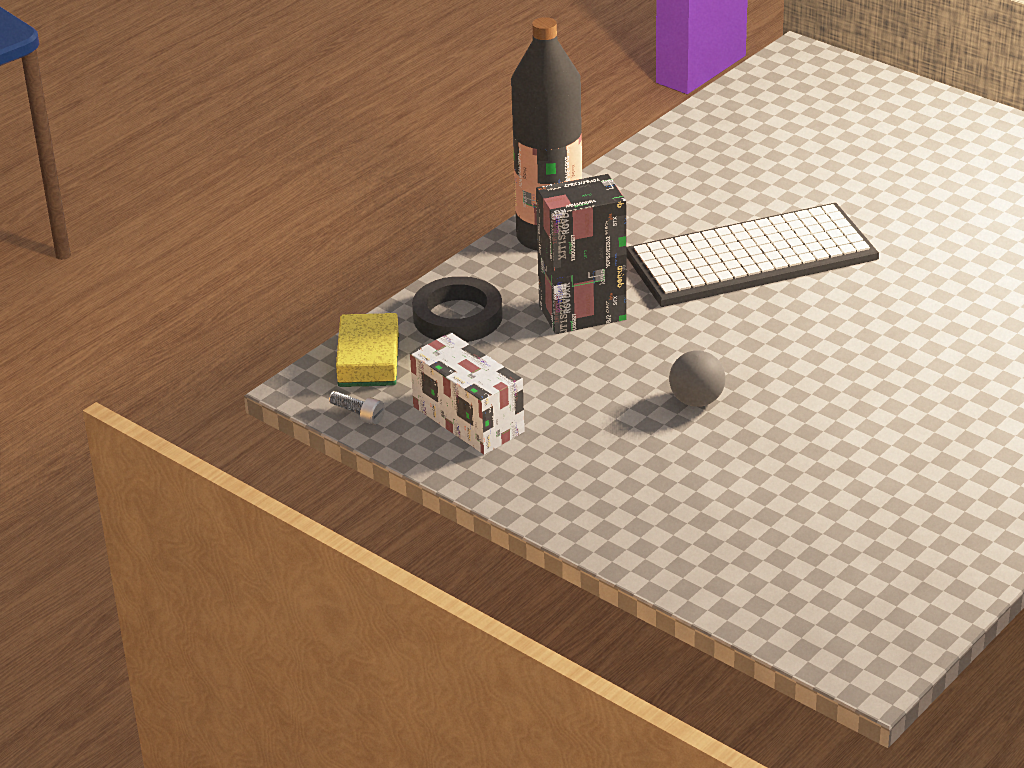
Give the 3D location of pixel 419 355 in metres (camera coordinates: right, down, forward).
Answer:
(-0.109, -0.033, 2.783)

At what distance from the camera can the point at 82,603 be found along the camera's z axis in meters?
3.627

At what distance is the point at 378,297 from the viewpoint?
4271mm

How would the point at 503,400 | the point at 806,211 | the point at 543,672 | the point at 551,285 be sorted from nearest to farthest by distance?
the point at 543,672, the point at 503,400, the point at 551,285, the point at 806,211

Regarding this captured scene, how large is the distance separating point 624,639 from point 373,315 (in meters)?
0.825

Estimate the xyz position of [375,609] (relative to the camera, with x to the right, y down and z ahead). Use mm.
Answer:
(-142, 234, 2465)

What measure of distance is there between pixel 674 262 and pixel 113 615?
111.0 centimetres

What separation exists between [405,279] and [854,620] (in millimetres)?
1940

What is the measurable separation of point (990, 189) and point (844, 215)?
0.721 feet

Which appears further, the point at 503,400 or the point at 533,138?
the point at 533,138

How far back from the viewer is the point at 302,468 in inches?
152.70

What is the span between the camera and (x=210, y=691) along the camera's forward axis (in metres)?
2.790

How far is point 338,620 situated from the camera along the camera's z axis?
2.524 metres

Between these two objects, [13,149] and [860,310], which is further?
[13,149]

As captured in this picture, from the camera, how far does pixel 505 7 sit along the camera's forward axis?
16.915 feet

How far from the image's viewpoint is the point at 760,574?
2573 millimetres

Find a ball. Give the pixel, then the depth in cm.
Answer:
(697, 378), 277.5 cm

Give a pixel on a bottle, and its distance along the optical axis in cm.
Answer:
[544,124], 298.4 cm

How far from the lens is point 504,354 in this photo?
9.567 feet
